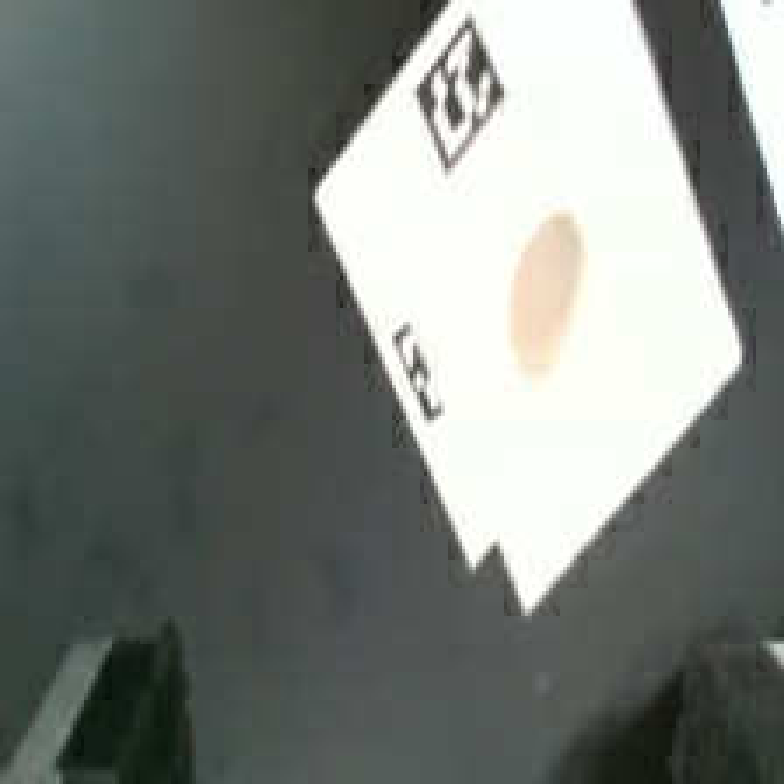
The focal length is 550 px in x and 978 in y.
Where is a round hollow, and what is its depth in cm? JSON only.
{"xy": [544, 292], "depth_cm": 18.6}
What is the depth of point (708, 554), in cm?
20.2
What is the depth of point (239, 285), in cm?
18.2
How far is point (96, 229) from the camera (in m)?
0.18
